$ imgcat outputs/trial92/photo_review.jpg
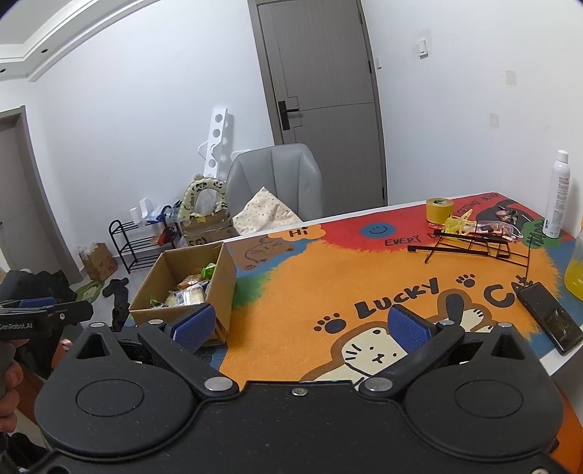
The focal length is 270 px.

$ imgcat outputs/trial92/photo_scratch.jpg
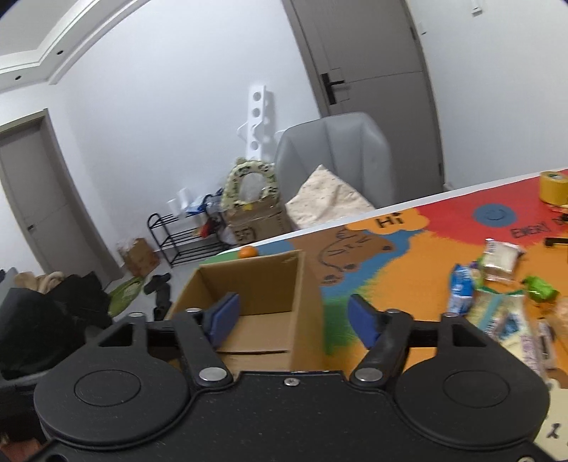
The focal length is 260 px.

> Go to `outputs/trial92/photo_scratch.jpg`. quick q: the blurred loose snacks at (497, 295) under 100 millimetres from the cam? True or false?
False.
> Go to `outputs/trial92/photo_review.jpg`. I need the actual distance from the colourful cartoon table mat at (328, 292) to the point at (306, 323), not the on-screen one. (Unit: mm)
89 millimetres.
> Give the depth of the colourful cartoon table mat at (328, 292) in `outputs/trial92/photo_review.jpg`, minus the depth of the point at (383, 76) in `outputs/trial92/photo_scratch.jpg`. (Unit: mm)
-1043 millimetres.
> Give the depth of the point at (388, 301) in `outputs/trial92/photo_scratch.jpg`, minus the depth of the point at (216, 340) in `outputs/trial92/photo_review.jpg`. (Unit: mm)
-95 millimetres.
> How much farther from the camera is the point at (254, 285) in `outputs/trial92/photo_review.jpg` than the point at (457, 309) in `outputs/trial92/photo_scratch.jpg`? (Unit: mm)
332 millimetres.
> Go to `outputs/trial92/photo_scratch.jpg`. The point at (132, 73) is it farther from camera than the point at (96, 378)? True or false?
True.
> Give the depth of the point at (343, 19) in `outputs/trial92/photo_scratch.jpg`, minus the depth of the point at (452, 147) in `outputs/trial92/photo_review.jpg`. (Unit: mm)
253 millimetres.
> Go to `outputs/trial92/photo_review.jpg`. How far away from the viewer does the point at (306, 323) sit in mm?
461 millimetres.
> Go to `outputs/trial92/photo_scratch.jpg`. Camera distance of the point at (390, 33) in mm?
1392 millimetres.
